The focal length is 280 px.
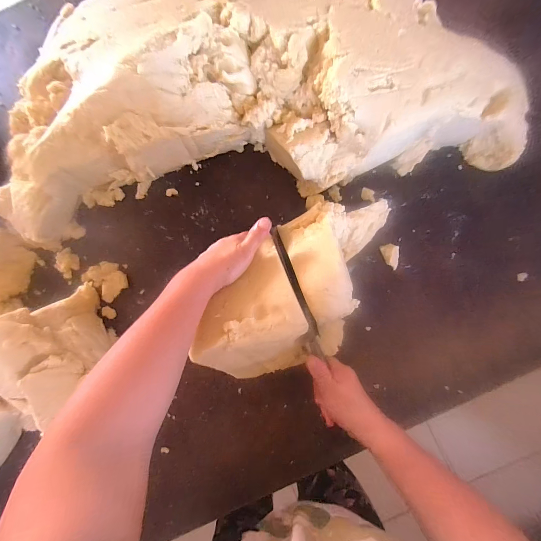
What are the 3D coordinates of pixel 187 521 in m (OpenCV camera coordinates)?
(-0.139, 0.420, 0.457)

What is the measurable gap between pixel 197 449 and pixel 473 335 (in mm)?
521

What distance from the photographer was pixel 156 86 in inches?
15.50

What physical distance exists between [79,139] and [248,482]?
61.0 centimetres

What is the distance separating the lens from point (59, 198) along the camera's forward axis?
0.507 metres

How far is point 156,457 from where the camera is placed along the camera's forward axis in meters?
0.481

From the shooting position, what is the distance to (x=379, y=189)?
21.33 inches

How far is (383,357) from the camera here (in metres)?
0.498

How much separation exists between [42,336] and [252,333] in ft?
1.042

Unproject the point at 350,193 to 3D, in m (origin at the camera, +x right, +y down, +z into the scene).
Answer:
(0.148, -0.141, 0.537)

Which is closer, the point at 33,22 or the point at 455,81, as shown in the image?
the point at 455,81

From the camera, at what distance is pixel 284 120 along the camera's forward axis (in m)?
0.471

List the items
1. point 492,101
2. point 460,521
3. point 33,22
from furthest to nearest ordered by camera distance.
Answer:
point 33,22
point 492,101
point 460,521

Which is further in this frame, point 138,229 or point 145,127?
point 138,229

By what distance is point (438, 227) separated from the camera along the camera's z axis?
1.719ft

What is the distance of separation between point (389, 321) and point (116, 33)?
24.77 inches

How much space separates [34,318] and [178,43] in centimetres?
43.3

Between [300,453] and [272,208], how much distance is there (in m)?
0.435

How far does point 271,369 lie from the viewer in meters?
0.433

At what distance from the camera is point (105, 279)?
20.43 inches

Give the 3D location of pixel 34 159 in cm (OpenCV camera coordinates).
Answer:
(-36.1, -16.8, 44.1)

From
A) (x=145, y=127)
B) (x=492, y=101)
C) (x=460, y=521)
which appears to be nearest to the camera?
(x=460, y=521)

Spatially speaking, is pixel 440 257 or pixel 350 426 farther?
pixel 440 257
